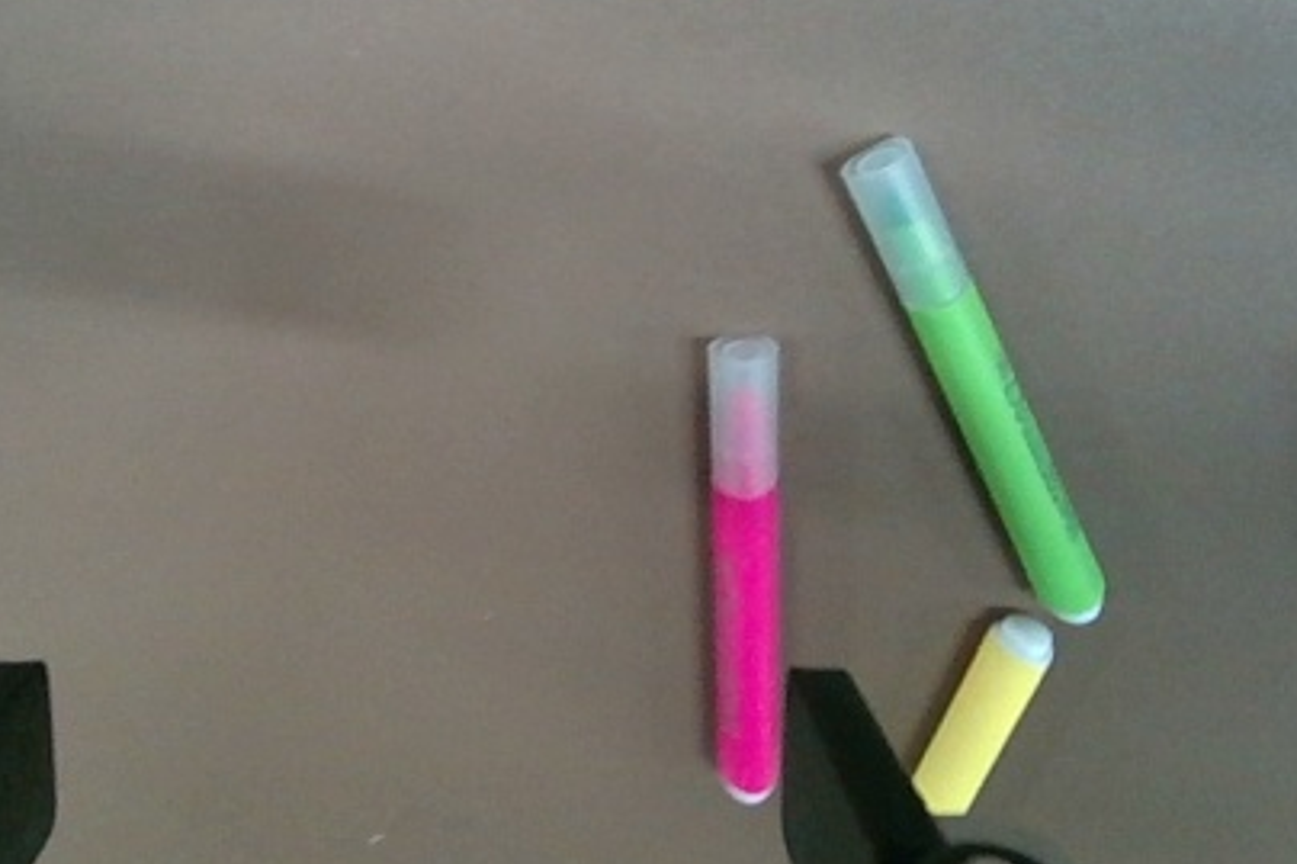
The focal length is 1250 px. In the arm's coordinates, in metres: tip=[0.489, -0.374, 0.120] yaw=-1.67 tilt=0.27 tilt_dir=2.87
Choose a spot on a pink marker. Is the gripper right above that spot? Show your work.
Pink marker: at (739, 364)
Where the gripper would land: (476, 355)
Error right in the picture ≈ 0.058 m
Error up in the picture ≈ 0.001 m
Picture right, in the arm's axes = (cos(yaw), sin(yaw)) = (cos(-1.67), sin(-1.67)) = (-0.099, -0.995)
Picture up, in the arm's axes = (-sin(yaw), cos(yaw)) = (0.995, -0.099)
Move = error right × picture right + error up × picture up = 0.058 × (-0.099, -0.995) + 0.001 × (0.995, -0.099) = (-0.005, -0.058) m
Target = tip + move = (0.489, -0.374) + (-0.005, -0.058) = (0.484, -0.432) m
Length of the move = √((-0.005)² + (-0.058)²) = 0.058 m
Lined up (within 0.02 m)? 0.058 ≥ 0.02, so no
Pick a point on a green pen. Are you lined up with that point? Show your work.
Green pen: at (884, 178)
Where the gripper would land: (476, 355)
Error right in the picture ≈ 0.085 m
Error up in the picture ≈ 0.045 m
Picture right, in the arm's axes = (cos(yaw), sin(yaw)) = (cos(-1.67), sin(-1.67)) = (-0.099, -0.995)
Picture up, in the arm's axes = (-sin(yaw), cos(yaw)) = (0.995, -0.099)
Move = error right × picture right + error up × picture up = 0.085 × (-0.099, -0.995) + 0.045 × (0.995, -0.099) = (0.036, -0.089) m
Target = tip + move = (0.489, -0.374) + (0.036, -0.089) = (0.525, -0.463) m
Length of the move = √(0.036² + (-0.089)²) = 0.096 m
Lined up (within 0.02 m)? 0.096 ≥ 0.02, so no
